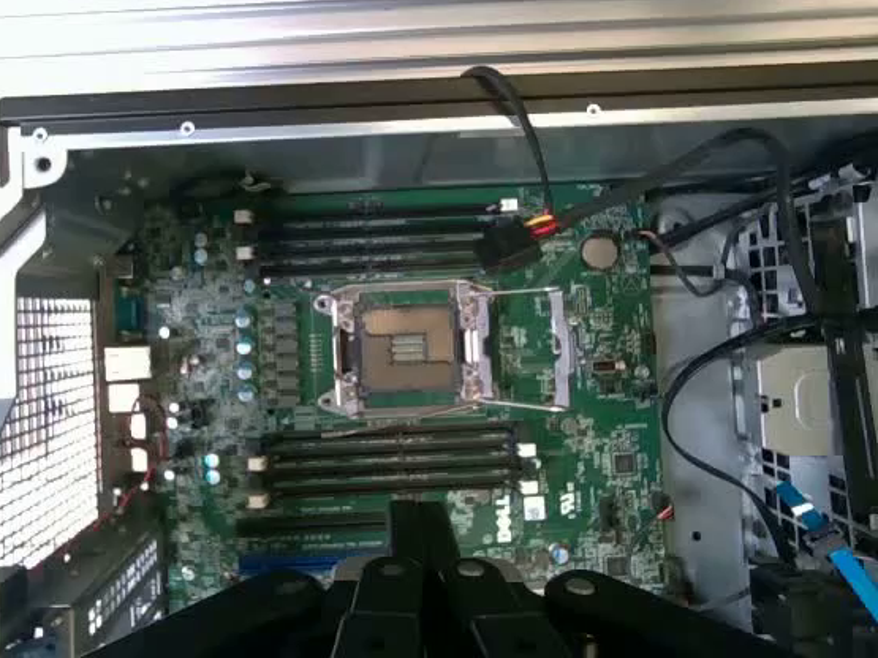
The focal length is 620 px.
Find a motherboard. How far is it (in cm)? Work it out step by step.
Location: (345, 369)
Opposite edges: (155, 403), (653, 382)
Size in pixels = sqrt((653 - 155)^2 + (403 - 382)^2) = 498 px
Real size: about 28.8 cm
Depth = focal length * real size / size in pixels = 620 * 28.8 / 498 = 35.9 cm
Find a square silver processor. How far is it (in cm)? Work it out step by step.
Location: (405, 348)
Opposite edges: (333, 352), (484, 346)
Size in pixels = sqrt((484 - 333)^2 + (352 - 346)^2) = 151 px
Real size: about 8.7 cm
Depth = focal length * real size / size in pixels = 620 * 8.7 / 151 = 35.7 cm
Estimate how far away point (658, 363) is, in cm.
37.0
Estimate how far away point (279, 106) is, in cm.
21.1
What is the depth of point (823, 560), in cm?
30.5
